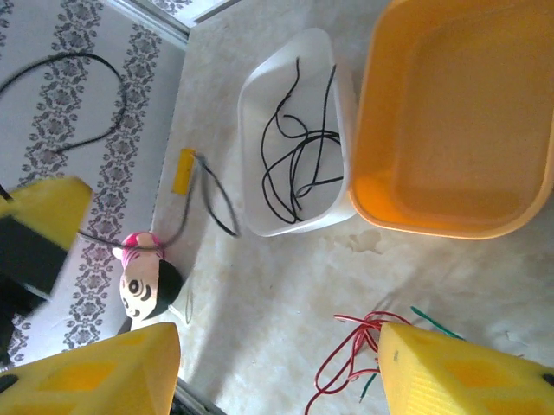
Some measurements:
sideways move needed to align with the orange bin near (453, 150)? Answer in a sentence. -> Lining my fingers up with the orange bin near (453, 150) takes a sideways move of 17.5 cm to the right.
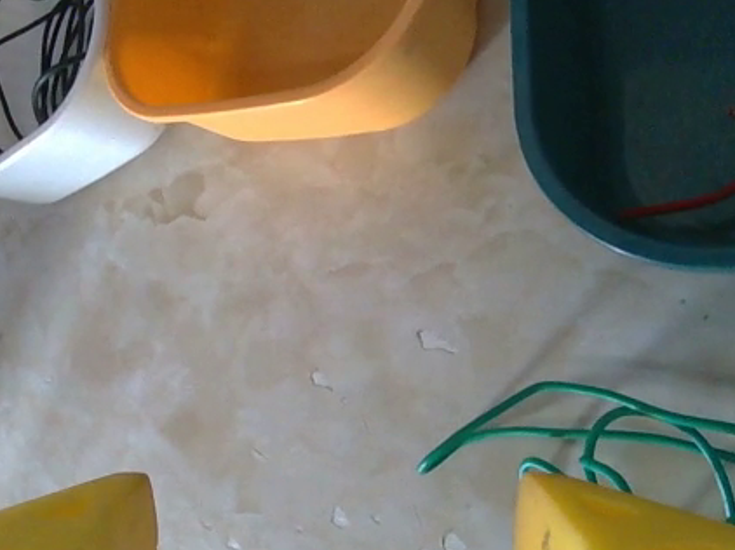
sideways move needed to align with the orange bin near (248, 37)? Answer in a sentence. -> Lining my fingers up with the orange bin near (248, 37) takes a sideways move of 4.1 cm to the left.
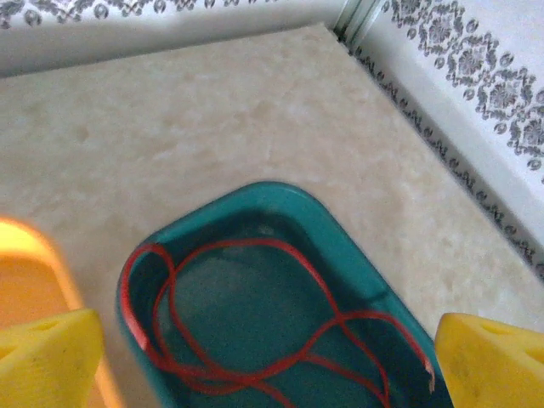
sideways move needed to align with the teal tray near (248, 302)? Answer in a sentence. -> Lining my fingers up with the teal tray near (248, 302) takes a sideways move of 1.6 cm to the left.
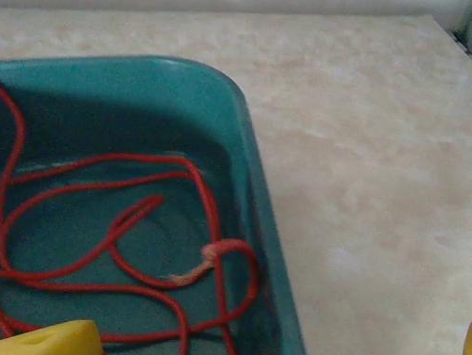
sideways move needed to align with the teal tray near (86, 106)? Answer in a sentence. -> Lining my fingers up with the teal tray near (86, 106) takes a sideways move of 11.3 cm to the left.
